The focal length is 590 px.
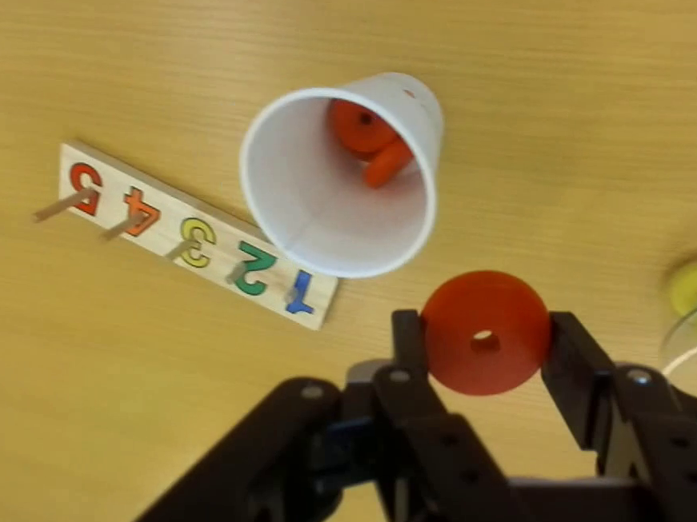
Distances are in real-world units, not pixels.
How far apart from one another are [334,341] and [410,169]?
0.515 ft

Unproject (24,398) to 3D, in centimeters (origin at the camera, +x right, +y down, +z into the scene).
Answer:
(-32.8, 14.0, 61.2)

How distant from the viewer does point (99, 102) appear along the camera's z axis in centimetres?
41.1

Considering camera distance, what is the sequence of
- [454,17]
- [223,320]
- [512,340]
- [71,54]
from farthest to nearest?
[223,320], [71,54], [454,17], [512,340]

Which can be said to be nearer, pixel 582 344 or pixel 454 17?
pixel 582 344

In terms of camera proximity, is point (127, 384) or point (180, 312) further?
point (127, 384)

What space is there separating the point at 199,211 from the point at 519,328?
296 mm

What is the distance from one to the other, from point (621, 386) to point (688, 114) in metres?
0.23

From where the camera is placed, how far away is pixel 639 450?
9.4 cm

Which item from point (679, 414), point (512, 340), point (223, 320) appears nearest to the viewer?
point (679, 414)

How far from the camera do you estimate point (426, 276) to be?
393 millimetres

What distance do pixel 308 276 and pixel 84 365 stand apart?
10.79 inches

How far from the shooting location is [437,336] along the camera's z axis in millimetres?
166

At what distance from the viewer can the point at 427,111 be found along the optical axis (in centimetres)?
30.4

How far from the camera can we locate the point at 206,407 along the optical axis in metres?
0.53

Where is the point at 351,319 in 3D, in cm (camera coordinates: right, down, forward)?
(0.3, 4.3, 43.1)

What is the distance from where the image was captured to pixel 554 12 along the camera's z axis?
29.4 centimetres

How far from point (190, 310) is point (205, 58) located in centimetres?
20.1

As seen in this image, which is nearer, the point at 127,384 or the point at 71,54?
the point at 71,54

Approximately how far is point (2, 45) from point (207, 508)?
0.43 m

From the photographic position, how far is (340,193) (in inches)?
13.04

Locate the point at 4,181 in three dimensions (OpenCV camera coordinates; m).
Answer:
(-0.268, -0.062, 0.475)

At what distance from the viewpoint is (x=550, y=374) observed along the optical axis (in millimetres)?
161
